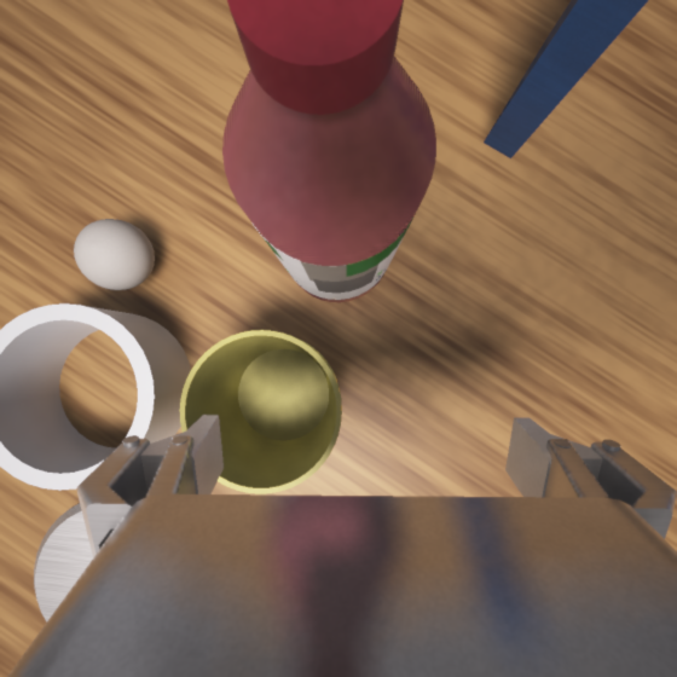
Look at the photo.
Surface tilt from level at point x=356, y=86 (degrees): 90°
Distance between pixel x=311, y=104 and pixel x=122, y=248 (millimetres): 171 mm
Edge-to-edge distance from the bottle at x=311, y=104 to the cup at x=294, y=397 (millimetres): 26 mm
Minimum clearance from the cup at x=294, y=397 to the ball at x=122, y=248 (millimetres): 72 mm
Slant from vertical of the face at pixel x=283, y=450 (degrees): 10°
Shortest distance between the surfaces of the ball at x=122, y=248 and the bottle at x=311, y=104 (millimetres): 74 mm
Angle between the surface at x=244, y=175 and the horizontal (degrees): 61°
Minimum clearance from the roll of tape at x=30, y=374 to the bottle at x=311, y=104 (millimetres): 81 mm
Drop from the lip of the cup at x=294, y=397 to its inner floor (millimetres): 61 mm
